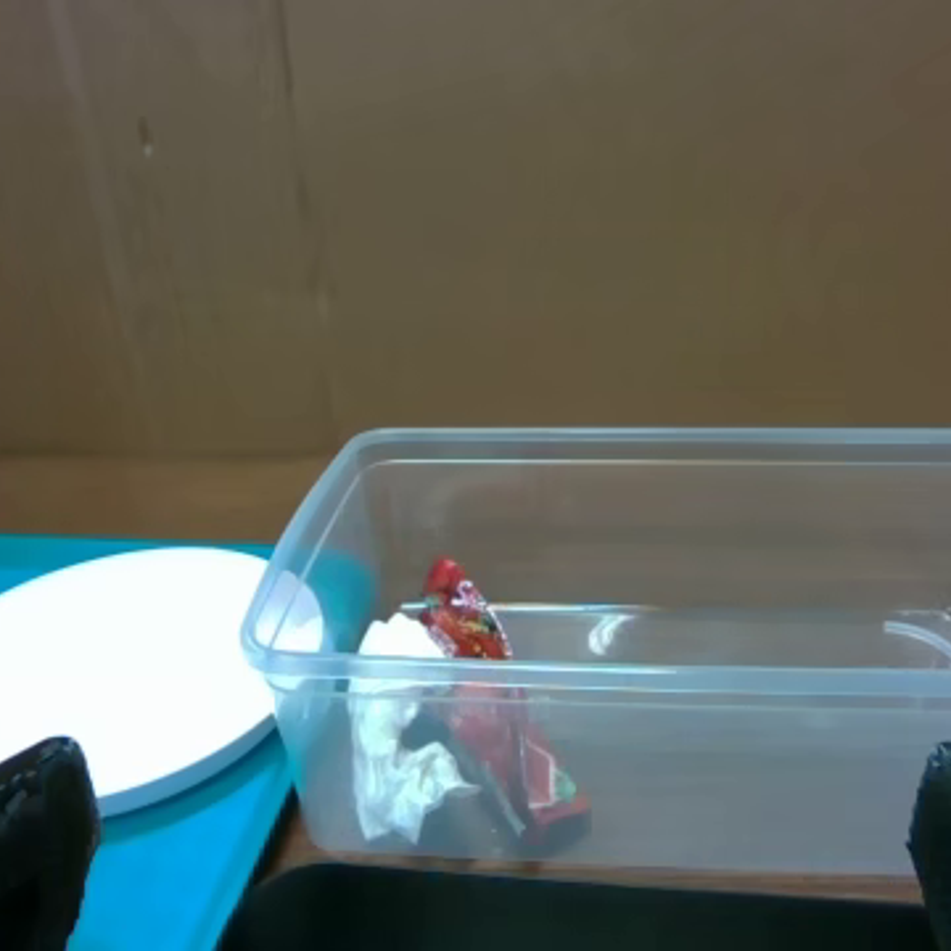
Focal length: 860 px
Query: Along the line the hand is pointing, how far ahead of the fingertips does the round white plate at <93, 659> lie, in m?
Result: 0.263 m forward.
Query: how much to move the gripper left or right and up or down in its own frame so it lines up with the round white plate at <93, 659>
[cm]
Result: You'd move 19.7 cm left and 18.1 cm down.
